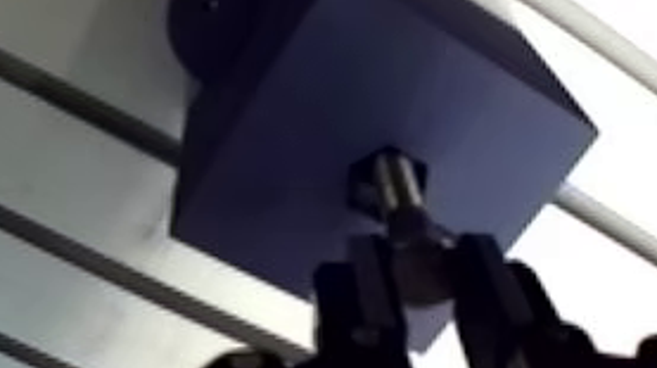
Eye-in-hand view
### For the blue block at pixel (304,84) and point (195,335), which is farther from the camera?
point (195,335)

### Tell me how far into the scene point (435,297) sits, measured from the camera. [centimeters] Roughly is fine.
around 18 cm

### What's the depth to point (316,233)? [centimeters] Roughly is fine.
around 21 cm

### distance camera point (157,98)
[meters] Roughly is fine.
around 0.27 m

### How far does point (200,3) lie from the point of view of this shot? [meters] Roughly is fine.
around 0.25 m

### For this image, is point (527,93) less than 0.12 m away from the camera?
no

